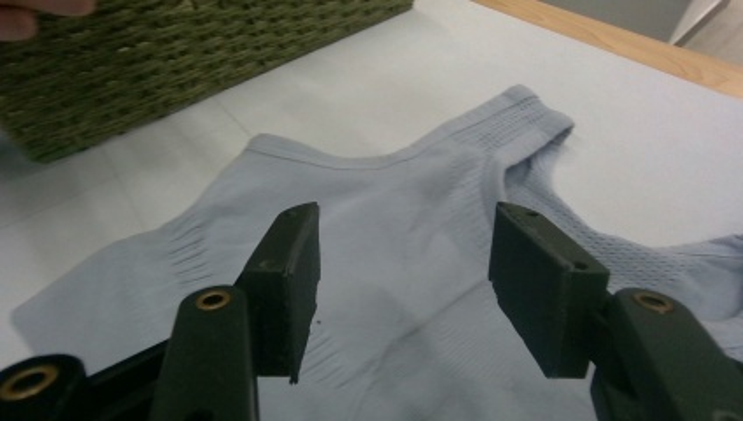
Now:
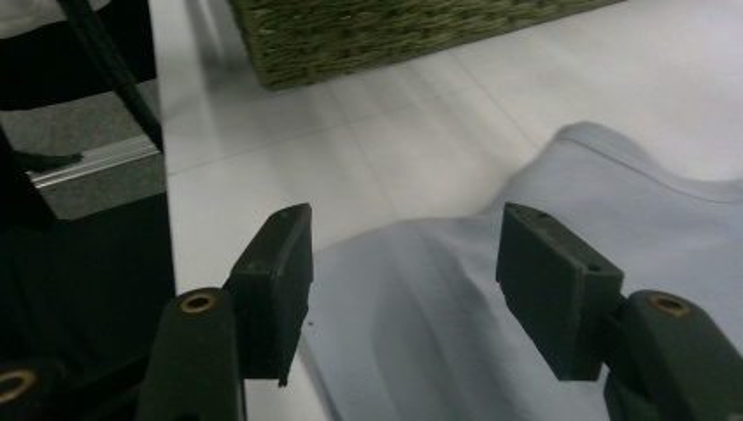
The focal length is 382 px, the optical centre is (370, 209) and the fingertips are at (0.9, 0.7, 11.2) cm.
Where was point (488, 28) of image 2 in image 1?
[241, 73]
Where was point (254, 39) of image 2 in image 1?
[2, 122]
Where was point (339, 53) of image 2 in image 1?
[99, 119]
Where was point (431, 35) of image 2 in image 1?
[189, 88]
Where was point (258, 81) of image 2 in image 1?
[26, 157]
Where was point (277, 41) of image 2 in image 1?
[28, 120]
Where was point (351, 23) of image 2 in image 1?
[100, 93]
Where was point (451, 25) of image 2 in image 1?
[203, 77]
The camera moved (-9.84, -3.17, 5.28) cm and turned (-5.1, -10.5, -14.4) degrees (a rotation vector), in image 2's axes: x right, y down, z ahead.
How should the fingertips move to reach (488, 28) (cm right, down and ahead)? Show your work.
Match in image 1: (241, 73)
Lens distortion: small
Without the rotation = (241, 73) rotated by (5.1, 10.5, 14.4) degrees = (353, 20)
Parallax in x = 353 - 488 = -135 px
Pixels from centre = 353 - 370 = -17 px
Depth = (focal length * move right - pixels from centre * move ahead) / parallax = (382 * (-9.84) - (-17) * 5.28) / (-135) = (-3758.88 - (-89.76)) / (-135) = -3669.12 / (-135) = 27.2 cm
Right of the camera = (x - centre x) * depth / focal length = (488 - 370) * 27.2 / 382 = 8.4 cm
Down from the camera = (y - centre y) * depth / focal length = (28 - 209) * 27.2 / 382 = -12.9 cm
Offset = (right, down, depth) - fingertips = (8.4, -12.9, 27.2) - (0.9, 0.7, 11.2) = (7.5, -13.6, 16.0) cm
Between the fingers? no
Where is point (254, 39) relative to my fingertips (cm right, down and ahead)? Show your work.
Match in image 1: (2, 122)
Lens distortion: small
Without the rotation = (2, 122) rotated by (5.1, 10.5, 14.4) degrees = (140, 28)
Parallax in x = 140 - 254 = -114 px
Pixels from centre = 140 - 370 = -230 px
Depth = (focal length * move right - pixels from centre * move ahead) / parallax = (382 * (-9.84) - (-230) * 5.28) / (-114) = (-3758.88 - (-1214.4)) / (-114) = -2544.48 / (-114) = 22.3 cm
Right of the camera = (x - centre x) * depth / focal length = (254 - 370) * 22.3 / 382 = -6.8 cm
Down from the camera = (y - centre y) * depth / focal length = (39 - 209) * 22.3 / 382 = -9.9 cm
Offset = (right, down, depth) - fingertips = (-6.8, -9.9, 22.3) - (0.9, 0.7, 11.2) = (-7.7, -10.6, 11.1) cm
Between the fingers? no
